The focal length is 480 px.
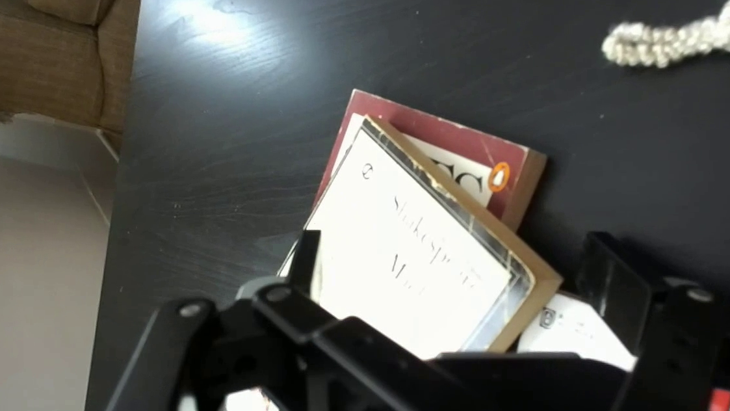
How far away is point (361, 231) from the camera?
0.20 meters

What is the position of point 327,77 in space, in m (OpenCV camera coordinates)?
(-0.022, -0.076, 0.281)

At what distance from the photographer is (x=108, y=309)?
47.7 cm

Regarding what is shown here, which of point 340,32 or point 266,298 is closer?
point 266,298

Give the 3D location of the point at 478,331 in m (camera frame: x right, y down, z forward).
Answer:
(0.036, 0.040, 0.152)

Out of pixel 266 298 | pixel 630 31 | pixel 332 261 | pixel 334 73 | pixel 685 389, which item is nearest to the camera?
pixel 685 389

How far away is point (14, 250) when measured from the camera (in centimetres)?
101.5

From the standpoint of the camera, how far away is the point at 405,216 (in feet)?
0.59

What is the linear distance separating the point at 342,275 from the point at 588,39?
13.3cm

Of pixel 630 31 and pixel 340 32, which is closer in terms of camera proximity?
pixel 630 31

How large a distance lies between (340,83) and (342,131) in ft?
0.14

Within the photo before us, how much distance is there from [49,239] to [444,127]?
1.20 m

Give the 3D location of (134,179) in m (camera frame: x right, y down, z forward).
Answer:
(-0.231, -0.026, 0.474)

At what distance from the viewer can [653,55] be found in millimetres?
155

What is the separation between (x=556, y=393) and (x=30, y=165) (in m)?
1.71

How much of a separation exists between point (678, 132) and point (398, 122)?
108 millimetres

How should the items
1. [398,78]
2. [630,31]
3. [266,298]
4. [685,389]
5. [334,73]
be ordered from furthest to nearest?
[334,73]
[398,78]
[630,31]
[266,298]
[685,389]

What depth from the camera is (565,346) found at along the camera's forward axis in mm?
167

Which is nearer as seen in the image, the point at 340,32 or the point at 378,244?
the point at 378,244

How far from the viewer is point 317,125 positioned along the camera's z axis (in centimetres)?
28.3

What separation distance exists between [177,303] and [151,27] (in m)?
0.47

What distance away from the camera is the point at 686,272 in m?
0.15

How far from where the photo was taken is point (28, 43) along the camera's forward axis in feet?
3.17
